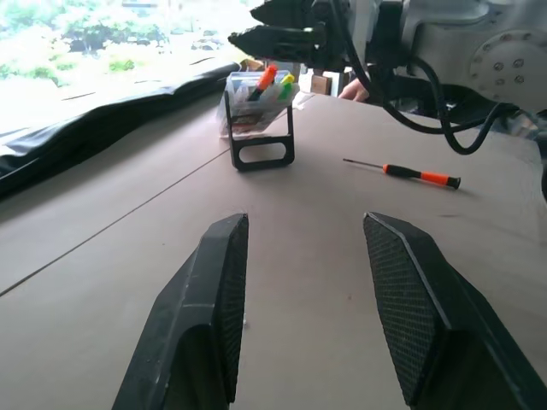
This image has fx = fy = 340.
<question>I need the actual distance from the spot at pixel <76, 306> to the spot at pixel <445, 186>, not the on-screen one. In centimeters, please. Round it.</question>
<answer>The distance of the spot at pixel <76, 306> from the spot at pixel <445, 186> is about 38 centimeters.</answer>
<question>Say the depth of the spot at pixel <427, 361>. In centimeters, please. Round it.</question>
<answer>From the viewpoint of this photo, the spot at pixel <427, 361> is 6 centimeters away.</answer>
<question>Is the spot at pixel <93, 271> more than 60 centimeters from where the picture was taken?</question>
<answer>No.</answer>
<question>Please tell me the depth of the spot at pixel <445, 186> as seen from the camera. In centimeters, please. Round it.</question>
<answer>Looking through the camera, the spot at pixel <445, 186> is about 39 centimeters away.</answer>
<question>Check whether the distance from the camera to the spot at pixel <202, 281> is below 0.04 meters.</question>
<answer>No.</answer>
